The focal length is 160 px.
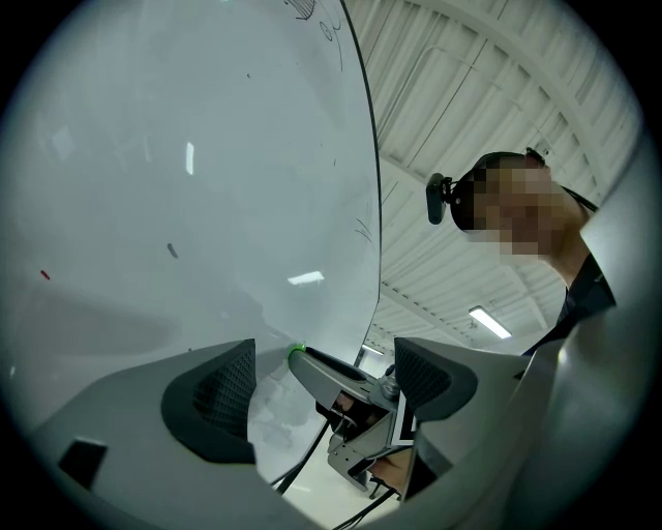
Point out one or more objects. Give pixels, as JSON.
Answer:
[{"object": "magnet", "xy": [299, 348]}]

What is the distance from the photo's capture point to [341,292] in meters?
0.32

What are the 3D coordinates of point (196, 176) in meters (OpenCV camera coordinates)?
(-0.079, -0.051, 0.067)

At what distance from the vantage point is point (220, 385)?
43mm

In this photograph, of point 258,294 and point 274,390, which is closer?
point 258,294

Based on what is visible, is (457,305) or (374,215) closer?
(374,215)

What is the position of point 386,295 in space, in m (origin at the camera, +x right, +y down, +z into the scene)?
(1.017, 0.574, 2.761)

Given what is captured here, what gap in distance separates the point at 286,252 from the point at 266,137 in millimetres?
104

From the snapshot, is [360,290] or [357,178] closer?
[357,178]

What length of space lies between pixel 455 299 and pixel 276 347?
2.98 m

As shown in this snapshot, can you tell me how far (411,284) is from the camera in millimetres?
2443

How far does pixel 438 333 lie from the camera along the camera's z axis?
2891mm

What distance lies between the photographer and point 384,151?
128.0 centimetres

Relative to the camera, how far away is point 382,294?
9.076 feet

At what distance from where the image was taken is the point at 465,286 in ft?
6.21

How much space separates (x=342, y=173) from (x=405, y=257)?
216.2 cm

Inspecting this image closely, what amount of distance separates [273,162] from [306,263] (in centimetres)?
11.3

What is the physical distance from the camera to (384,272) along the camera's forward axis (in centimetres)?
256.7
